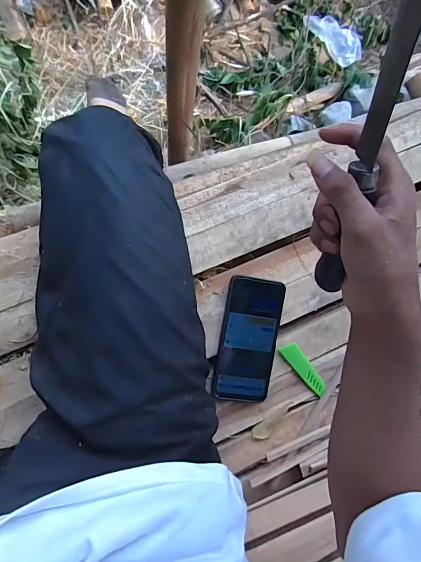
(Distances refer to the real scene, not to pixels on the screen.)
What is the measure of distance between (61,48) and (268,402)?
130.3 cm

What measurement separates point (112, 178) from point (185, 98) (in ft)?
0.771

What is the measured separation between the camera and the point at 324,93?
4.598 ft

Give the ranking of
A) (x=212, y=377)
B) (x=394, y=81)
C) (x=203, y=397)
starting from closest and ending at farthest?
(x=394, y=81) < (x=203, y=397) < (x=212, y=377)

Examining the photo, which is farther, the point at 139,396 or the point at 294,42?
the point at 294,42

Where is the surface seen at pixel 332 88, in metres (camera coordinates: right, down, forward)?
(0.472, -0.744, 1.408)

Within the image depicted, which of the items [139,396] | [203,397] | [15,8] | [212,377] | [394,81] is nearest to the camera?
[394,81]

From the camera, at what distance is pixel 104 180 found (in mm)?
376

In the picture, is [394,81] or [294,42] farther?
[294,42]

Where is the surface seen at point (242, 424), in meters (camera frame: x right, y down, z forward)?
(0.046, 0.206, 0.522)

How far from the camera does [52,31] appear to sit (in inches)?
47.45

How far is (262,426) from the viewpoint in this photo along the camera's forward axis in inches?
20.52

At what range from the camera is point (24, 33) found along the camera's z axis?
1.194 m

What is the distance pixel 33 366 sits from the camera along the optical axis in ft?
1.325

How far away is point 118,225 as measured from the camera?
36.9cm

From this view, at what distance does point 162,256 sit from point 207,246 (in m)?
0.110

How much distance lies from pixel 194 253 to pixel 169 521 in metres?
0.298

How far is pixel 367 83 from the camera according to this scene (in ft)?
4.556

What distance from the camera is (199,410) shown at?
1.276 feet

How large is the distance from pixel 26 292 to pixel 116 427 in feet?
0.697

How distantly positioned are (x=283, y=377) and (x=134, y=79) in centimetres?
96.4

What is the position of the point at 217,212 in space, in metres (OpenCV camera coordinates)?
(0.010, -0.092, 0.486)

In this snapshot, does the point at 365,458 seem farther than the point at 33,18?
No
